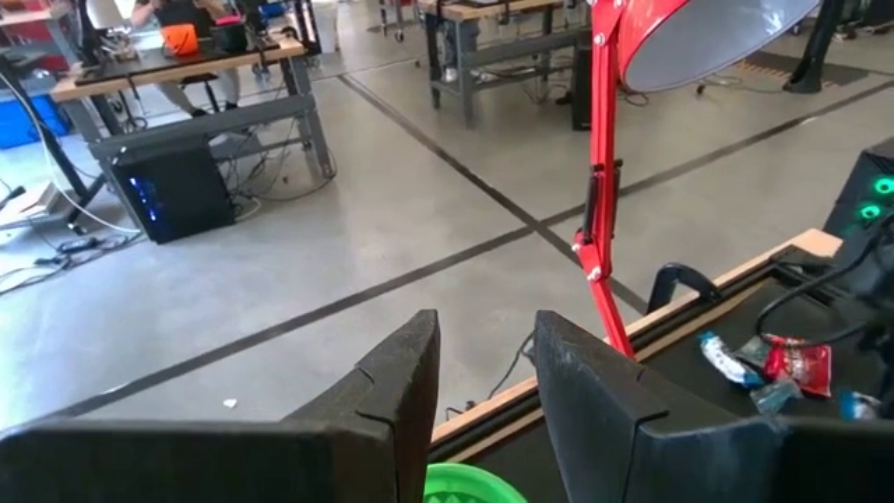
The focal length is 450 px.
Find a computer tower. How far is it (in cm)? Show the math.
Location: (165, 173)
Edge pixels: (160, 145), (185, 235)
Size in the image = √((185 − 160)² + (235 − 145)²) = 93 px
True size ≈ 54.1 cm
Distance from the camera = focal length × true size / size in the image = 450 × 54.1 / 93 = 261.8 cm
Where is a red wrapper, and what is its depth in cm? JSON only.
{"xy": [799, 362], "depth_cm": 57.9}
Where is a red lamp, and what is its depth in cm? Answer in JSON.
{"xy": [665, 41], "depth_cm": 28.6}
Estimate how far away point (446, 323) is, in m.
1.92
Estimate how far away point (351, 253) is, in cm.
239.7
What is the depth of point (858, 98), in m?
3.46
